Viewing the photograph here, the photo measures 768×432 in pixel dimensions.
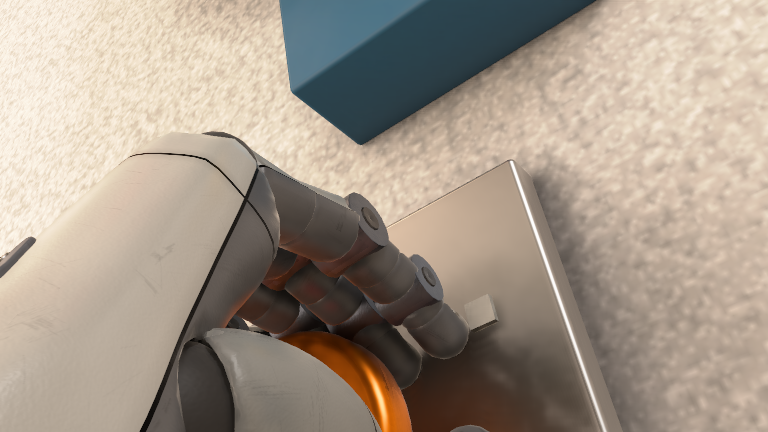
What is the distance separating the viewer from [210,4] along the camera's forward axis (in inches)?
16.03

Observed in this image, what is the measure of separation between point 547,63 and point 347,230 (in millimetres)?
115

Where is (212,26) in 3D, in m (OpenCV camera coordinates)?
(-0.093, -0.102, 0.395)

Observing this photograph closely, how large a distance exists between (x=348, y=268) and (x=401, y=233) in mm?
58

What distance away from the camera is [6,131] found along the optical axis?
1.667 feet

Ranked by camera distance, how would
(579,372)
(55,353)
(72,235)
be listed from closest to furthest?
1. (55,353)
2. (72,235)
3. (579,372)

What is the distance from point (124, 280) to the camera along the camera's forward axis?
0.313 ft

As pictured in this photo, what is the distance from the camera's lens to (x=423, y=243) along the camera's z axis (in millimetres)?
229

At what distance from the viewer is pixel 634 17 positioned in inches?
9.21

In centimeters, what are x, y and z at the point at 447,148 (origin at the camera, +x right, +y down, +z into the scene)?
(2.2, -2.4, 25.9)

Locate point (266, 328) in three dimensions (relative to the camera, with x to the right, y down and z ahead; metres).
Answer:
(-0.033, 0.032, 0.205)

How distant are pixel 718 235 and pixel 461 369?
0.251 ft

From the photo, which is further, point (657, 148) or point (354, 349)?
point (657, 148)

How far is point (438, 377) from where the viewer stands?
0.676ft

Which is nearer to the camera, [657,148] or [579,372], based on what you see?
[579,372]

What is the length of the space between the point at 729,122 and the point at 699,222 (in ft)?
0.099

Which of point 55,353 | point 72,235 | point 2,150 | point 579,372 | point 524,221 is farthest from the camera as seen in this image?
point 2,150

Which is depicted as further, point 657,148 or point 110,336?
point 657,148

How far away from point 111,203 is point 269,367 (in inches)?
1.42

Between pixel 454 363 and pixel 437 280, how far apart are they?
26 mm

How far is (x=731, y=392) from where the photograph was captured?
0.569 ft

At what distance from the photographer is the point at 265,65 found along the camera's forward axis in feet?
1.146

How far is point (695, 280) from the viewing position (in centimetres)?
18.9
